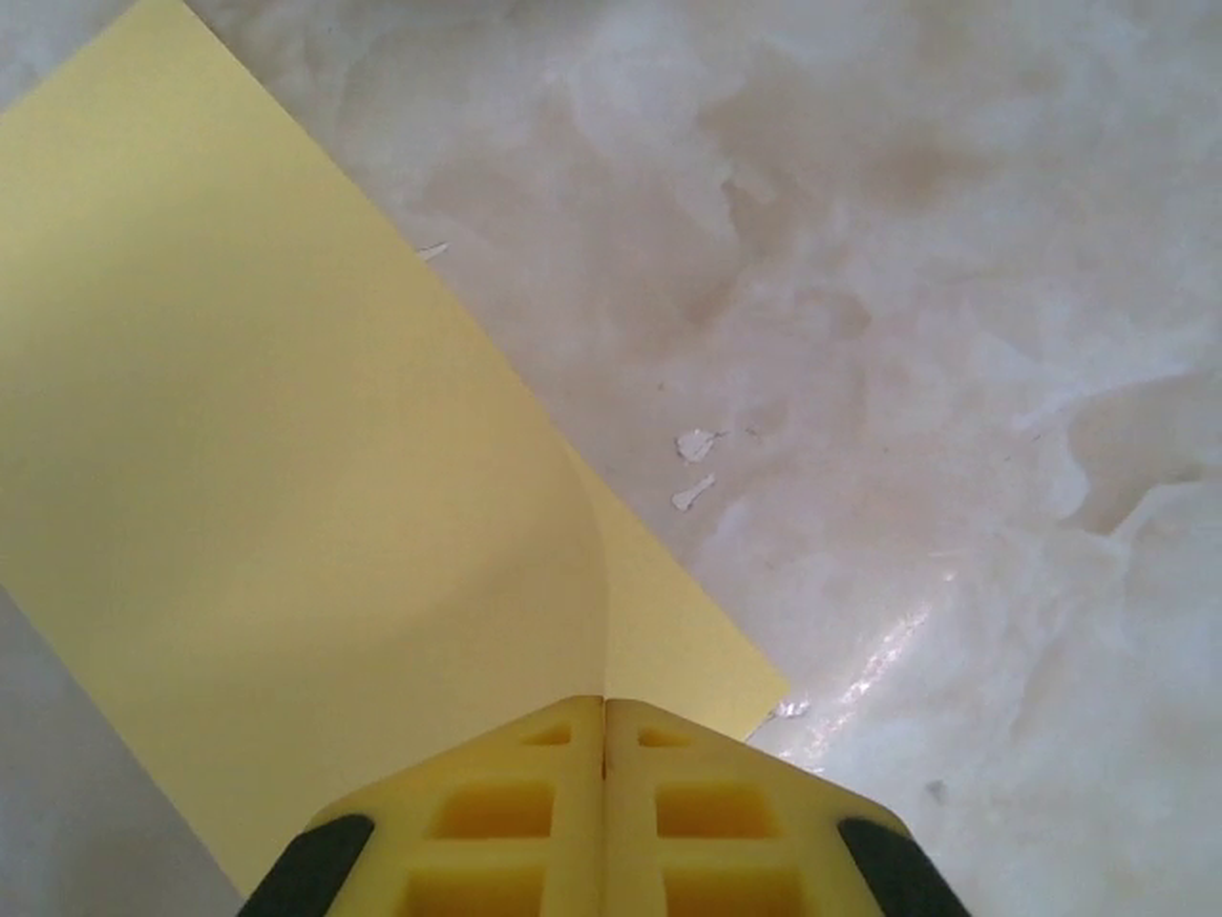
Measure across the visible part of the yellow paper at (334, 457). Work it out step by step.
Real span ≈ 10.3 cm
Edge pixels: (78, 678), (481, 332)
Apparent span = √((481 - 78)² + (678 - 332)²) = 531 px
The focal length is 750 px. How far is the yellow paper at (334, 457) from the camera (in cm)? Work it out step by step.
Distance from the camera = focal length × real span / apparent span = 750 × 10.3 / 531 = 14.5 cm
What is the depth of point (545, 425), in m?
0.157
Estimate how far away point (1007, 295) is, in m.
0.170
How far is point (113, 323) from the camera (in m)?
0.153
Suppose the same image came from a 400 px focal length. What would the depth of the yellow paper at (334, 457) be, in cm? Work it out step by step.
Distance from the camera = focal length × real span / apparent span = 400 × 10.3 / 531 = 7.8 cm
